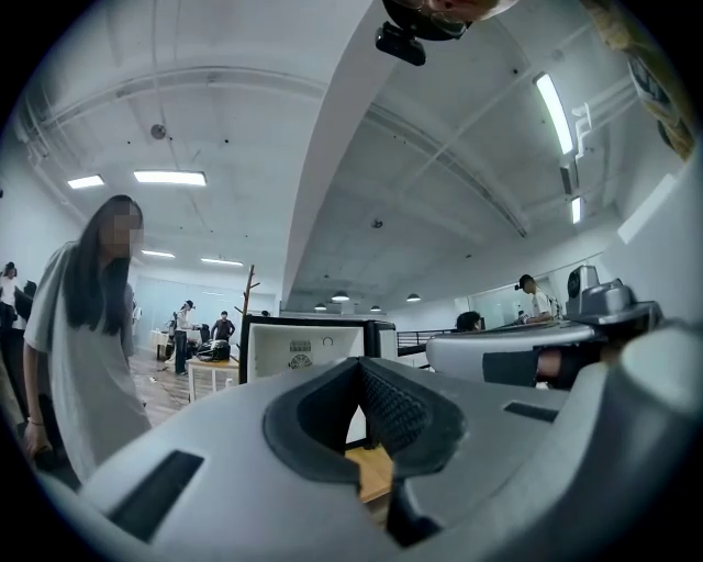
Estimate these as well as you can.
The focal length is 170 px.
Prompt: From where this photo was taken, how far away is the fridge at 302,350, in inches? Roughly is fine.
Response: 26

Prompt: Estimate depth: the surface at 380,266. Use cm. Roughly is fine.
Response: 517

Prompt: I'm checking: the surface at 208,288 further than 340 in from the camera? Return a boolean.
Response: False

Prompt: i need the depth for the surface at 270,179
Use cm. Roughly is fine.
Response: 244

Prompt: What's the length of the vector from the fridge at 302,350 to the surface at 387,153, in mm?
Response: 2611

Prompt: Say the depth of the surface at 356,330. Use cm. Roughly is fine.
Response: 58

